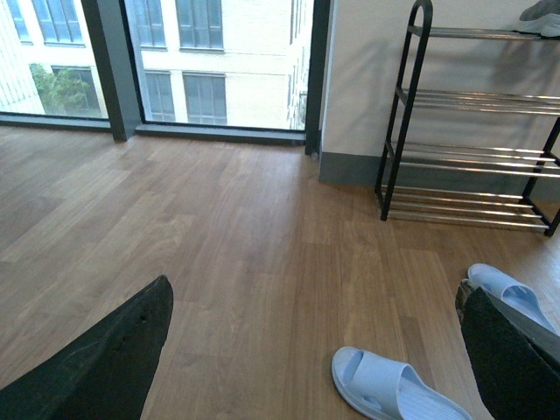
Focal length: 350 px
Please report the distance between the lens and the wrists at (109, 359).
a) 11 cm b) 4 cm c) 7 cm d) 3 cm
c) 7 cm

Please report the distance between the lens and the spot at (484, 223).
a) 29 cm b) 54 cm c) 103 cm
c) 103 cm

Please report the distance between the lens and the spot at (261, 150).
a) 150 cm b) 244 cm c) 398 cm
a) 150 cm

Please report the distance between the lens and the spot at (108, 293).
a) 134 cm b) 45 cm c) 26 cm d) 78 cm
d) 78 cm

Please report the distance between the lens and the spot at (177, 119).
a) 184 cm b) 112 cm c) 68 cm
a) 184 cm

Please report the distance between the lens and the spot at (361, 364).
a) 85 cm b) 38 cm c) 57 cm
c) 57 cm

How far is it from the wrists at (109, 359) over to the spot at (522, 102)?
a) 57 cm b) 84 cm c) 126 cm d) 188 cm
c) 126 cm

